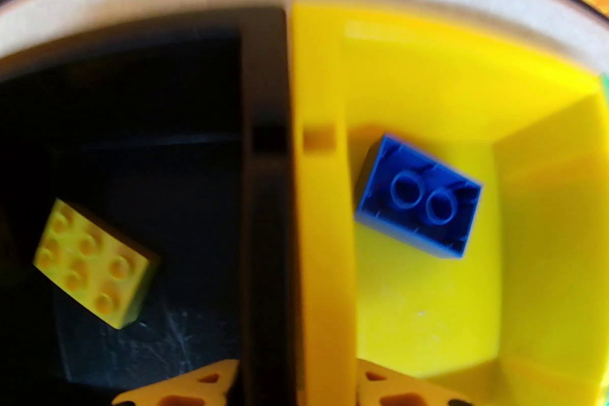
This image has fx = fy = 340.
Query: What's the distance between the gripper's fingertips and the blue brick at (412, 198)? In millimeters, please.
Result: 78mm.
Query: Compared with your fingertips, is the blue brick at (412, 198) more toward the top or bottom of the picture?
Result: Top.
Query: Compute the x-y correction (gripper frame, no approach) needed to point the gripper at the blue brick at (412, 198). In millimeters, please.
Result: Right by 57mm, then up by 26mm.
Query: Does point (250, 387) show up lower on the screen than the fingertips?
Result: Yes.
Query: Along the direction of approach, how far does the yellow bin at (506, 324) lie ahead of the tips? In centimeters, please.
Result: 2.3cm.
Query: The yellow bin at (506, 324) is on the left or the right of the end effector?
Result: Right.
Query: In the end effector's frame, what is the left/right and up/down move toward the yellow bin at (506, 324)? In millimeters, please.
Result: Right by 119mm, then down by 35mm.
